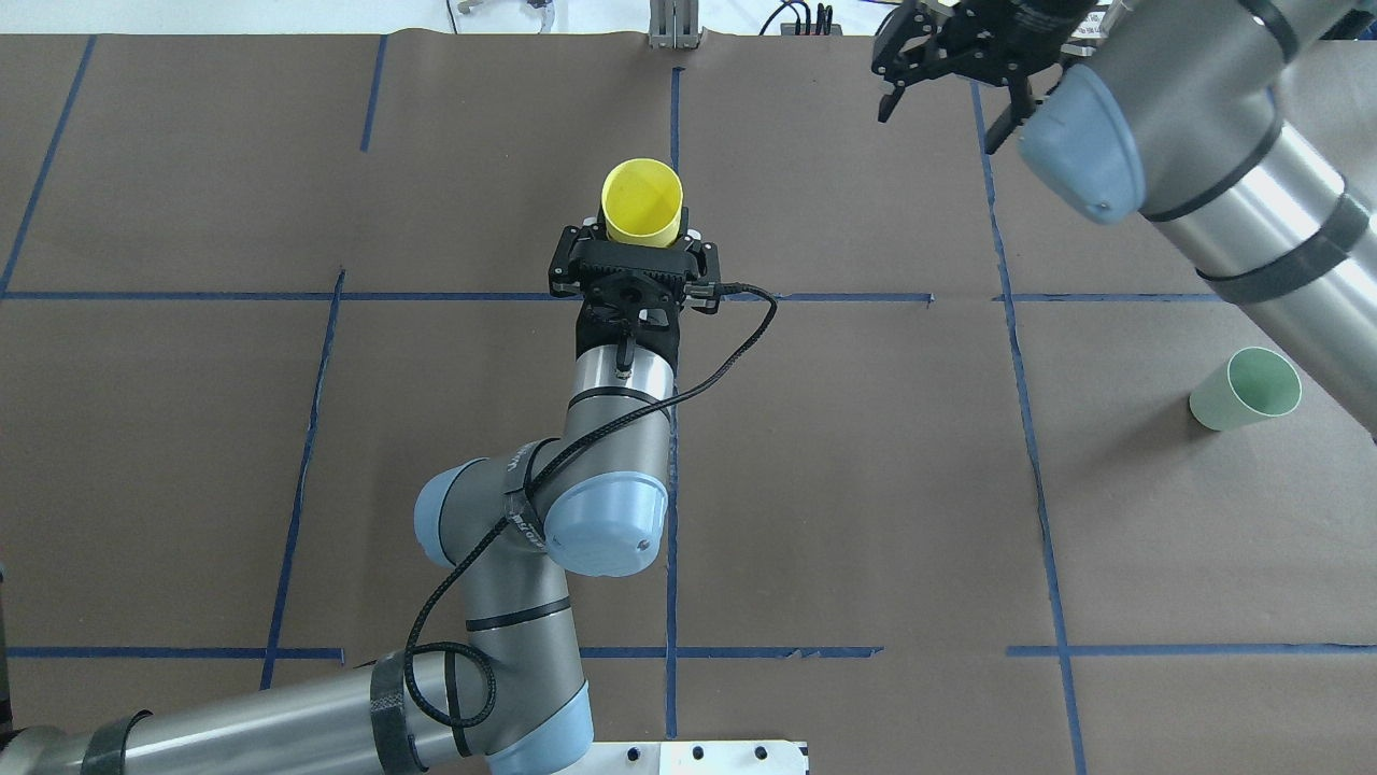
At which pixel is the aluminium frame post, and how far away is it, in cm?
(673, 24), 99.0 cm
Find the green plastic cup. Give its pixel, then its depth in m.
(1257, 383), 0.821 m
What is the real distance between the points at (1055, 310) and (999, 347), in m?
0.088
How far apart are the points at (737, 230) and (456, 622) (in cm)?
55.2
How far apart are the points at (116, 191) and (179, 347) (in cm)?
24.9
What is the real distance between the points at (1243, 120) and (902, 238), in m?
0.572
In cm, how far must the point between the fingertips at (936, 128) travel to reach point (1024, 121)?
6.6
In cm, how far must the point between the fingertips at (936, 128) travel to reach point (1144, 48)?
24.6
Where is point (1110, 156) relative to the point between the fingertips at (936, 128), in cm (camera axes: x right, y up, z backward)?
1.1, -9.3, 23.0
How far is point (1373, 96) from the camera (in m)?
1.017
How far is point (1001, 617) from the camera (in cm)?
77.0
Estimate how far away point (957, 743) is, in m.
0.733
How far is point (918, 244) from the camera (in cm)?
92.8
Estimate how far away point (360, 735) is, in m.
0.487
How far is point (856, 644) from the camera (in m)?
0.760
